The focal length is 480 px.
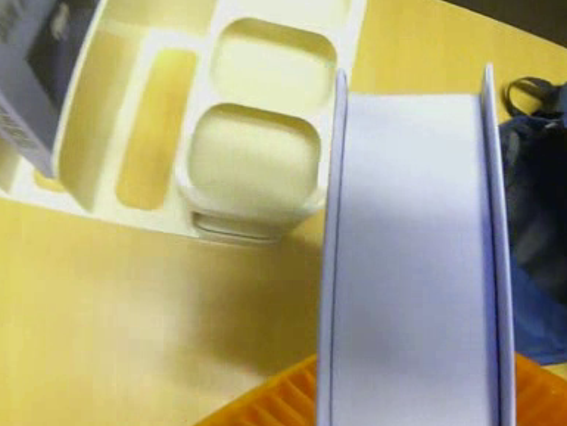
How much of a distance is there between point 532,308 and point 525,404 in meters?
0.443

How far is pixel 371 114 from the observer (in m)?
0.116

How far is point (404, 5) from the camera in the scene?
51.9 centimetres

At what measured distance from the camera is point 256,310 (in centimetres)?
40.5

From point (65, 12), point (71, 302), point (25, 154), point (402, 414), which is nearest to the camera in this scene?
point (402, 414)

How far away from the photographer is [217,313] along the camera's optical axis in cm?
39.8

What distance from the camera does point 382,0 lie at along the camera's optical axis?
51.4 cm

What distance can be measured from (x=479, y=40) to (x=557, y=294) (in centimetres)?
38.0

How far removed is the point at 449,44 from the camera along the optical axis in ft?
1.706

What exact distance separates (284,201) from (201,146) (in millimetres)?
68

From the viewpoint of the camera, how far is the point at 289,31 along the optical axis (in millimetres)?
302

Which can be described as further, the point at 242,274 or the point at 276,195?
the point at 242,274

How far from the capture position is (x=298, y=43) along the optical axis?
307 mm

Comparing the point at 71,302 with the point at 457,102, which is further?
the point at 71,302

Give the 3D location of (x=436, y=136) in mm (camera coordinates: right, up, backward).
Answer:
(37, 21, -109)

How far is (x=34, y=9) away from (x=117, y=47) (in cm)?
16.9

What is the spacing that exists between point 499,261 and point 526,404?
0.044m

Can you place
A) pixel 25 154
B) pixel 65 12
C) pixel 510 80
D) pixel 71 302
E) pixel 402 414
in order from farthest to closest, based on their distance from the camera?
pixel 510 80
pixel 71 302
pixel 25 154
pixel 65 12
pixel 402 414

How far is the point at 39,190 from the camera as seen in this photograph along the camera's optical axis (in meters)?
0.384

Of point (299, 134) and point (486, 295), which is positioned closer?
point (486, 295)

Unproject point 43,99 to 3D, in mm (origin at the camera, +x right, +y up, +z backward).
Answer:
(-166, 76, -279)

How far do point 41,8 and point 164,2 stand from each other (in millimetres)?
179

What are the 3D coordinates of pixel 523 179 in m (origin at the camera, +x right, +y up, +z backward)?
(0.240, 0.036, -0.428)
